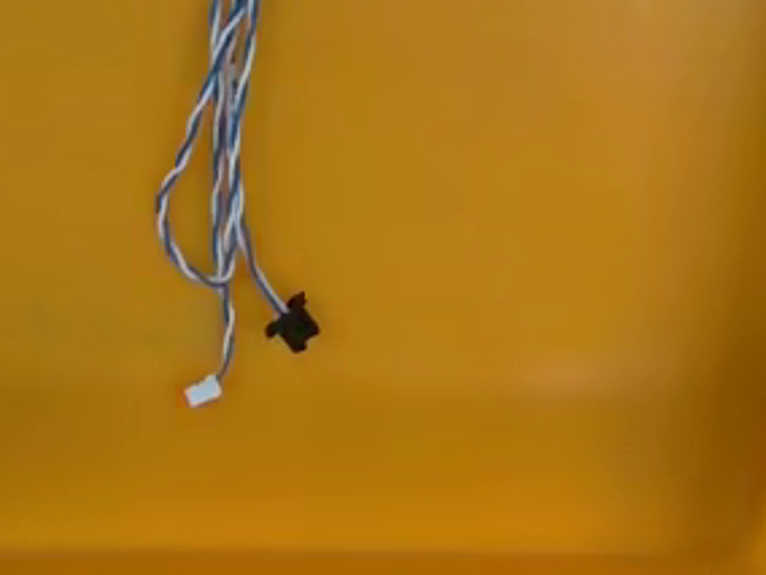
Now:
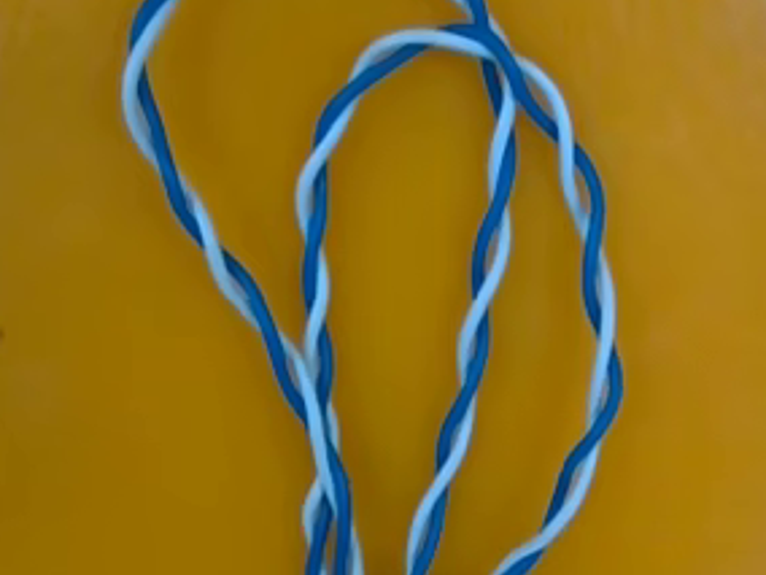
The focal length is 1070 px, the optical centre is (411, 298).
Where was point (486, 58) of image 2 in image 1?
out of view
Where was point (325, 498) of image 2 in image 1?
out of view
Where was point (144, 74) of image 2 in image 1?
out of view
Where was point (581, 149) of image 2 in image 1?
out of view
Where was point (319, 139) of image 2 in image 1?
out of view
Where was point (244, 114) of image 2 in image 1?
out of view
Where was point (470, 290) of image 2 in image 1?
out of view
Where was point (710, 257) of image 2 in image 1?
out of view
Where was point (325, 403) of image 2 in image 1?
out of view
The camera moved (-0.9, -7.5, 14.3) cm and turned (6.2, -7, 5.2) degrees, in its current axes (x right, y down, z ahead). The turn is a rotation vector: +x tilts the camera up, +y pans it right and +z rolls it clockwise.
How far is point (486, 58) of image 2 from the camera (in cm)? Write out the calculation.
In image 1: out of view, so can't triangulate
Depth by eye ~ 8.5 cm
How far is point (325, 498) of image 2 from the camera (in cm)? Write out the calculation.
In image 1: out of view, so can't triangulate
Depth by eye ~ 9.4 cm
